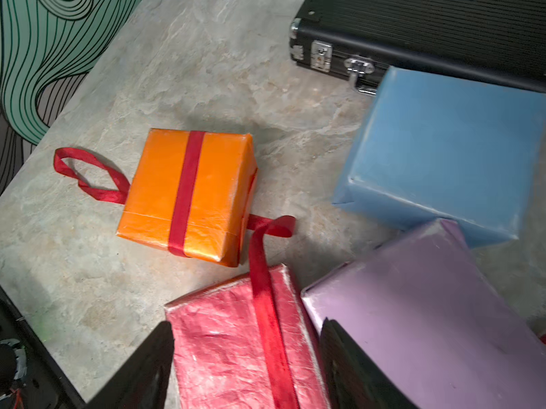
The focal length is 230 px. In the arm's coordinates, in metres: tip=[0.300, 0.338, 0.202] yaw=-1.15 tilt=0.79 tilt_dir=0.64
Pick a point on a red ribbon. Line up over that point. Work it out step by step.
Red ribbon: pixel (266, 319)
Where the gripper would land: (271, 305)
Offset right in the image ≈ -0.004 m
Offset up in the image ≈ -0.011 m
Image right, in the arm's axes = (cos(yaw), sin(yaw)) = (cos(-1.15), sin(-1.15)) = (0.408, -0.913)
Image up, in the arm's axes = (-sin(yaw), cos(yaw)) = (0.913, 0.408)
Move = offset right × image right + offset up × image up = -0.004 × (0.408, -0.913) + (-0.011) × (0.913, 0.408) = (-0.012, -0.001) m
Goal = tip + move = (0.300, 0.338) + (-0.012, -0.001) = (0.288, 0.337) m
Length of the move = √((-0.012)² + (-0.001)²) = 0.012 m
Lined up already (within 0.02 m)? 0.012 < 0.02, so yes
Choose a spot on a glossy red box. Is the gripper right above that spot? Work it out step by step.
Glossy red box: pixel (226, 339)
Where the gripper would land: (271, 305)
Offset right in the image ≈ -0.043 m
Offset up in the image ≈ -0.030 m
Image right, in the arm's axes = (cos(yaw), sin(yaw)) = (cos(-1.15), sin(-1.15)) = (0.408, -0.913)
Image up, in the arm's axes = (-sin(yaw), cos(yaw)) = (0.913, 0.408)
Move = offset right × image right + offset up × image up = -0.043 × (0.408, -0.913) + (-0.030) × (0.913, 0.408) = (-0.045, 0.027) m
Goal = tip + move = (0.300, 0.338) + (-0.045, 0.027) = (0.255, 0.365) m
Length of the move = √((-0.045)² + 0.027²) = 0.052 m
Lined up (within 0.02 m)? 0.052 ≥ 0.02, so no
